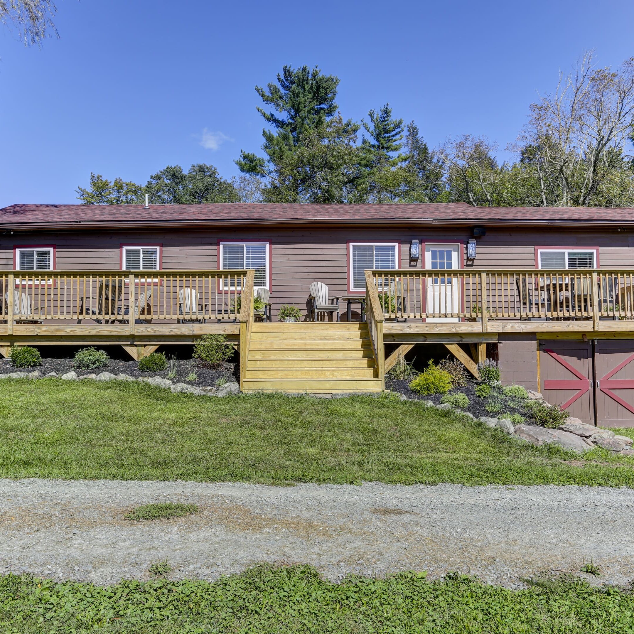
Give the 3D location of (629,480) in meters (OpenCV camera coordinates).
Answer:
(3.31, 1.73, 5.29)

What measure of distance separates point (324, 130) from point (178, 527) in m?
27.6

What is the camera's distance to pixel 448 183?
3259cm

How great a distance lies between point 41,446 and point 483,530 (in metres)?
4.90

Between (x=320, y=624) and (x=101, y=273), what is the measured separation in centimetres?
871

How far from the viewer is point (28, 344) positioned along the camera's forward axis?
1004 centimetres

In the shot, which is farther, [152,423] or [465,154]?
[465,154]

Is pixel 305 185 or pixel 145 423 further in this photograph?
pixel 305 185

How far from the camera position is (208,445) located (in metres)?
5.98

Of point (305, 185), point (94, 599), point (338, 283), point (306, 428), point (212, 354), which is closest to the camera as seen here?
point (94, 599)

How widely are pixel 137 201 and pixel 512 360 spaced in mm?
29555

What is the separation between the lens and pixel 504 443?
6539mm

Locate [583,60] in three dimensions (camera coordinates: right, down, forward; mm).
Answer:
(13766, -13296, 25766)

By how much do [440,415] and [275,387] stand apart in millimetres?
2750

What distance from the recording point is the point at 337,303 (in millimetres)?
12594

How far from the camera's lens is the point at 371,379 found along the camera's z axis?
335 inches

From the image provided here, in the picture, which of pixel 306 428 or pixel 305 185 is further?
pixel 305 185

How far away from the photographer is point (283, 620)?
2.54 m

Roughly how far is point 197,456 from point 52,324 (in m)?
6.29

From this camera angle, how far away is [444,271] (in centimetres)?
952

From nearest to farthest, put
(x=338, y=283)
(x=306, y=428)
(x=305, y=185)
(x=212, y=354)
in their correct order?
(x=306, y=428) < (x=212, y=354) < (x=338, y=283) < (x=305, y=185)

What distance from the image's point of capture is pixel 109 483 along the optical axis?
469 cm

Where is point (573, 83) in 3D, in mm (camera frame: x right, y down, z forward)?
(13570, -12329, 26328)
